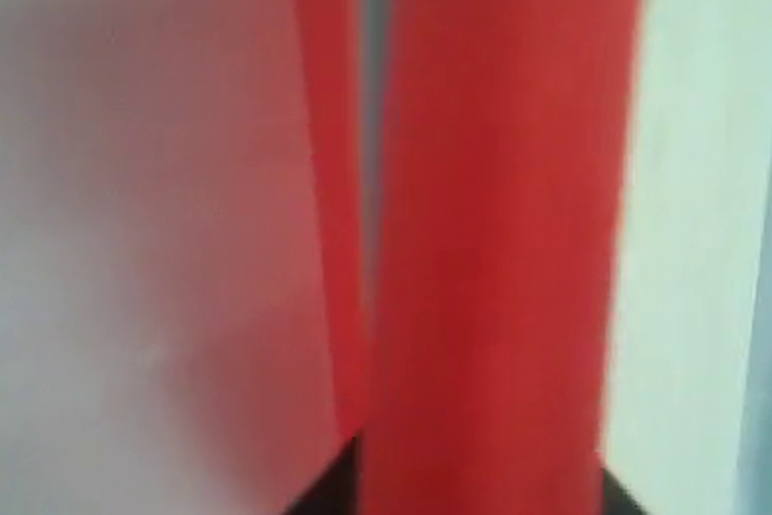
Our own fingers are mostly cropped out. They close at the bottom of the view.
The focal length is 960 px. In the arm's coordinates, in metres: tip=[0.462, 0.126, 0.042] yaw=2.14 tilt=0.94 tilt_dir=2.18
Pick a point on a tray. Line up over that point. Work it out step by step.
Tray: pixel (38, 202)
Where the gripper would land: (158, 380)
Error right in the image ≈ -0.017 m
Error up in the image ≈ 0.032 m
Image right, in the arm's axes = (cos(yaw), sin(yaw)) = (cos(2.14), sin(2.14)) = (-0.539, 0.842)
Image up, in the arm's axes = (-sin(yaw), cos(yaw)) = (-0.842, -0.539)
Move = error right × image right + error up × image up = -0.017 × (-0.539, 0.842) + 0.032 × (-0.842, -0.539) = (-0.018, -0.032) m
New position = tip + move = (0.462, 0.126) + (-0.018, -0.032) = (0.444, 0.094) m
Length of the move = √((-0.018)² + (-0.032)²) = 0.037 m
Lined up to begin with (within 0.02 m)? 0.037 ≥ 0.02, so no
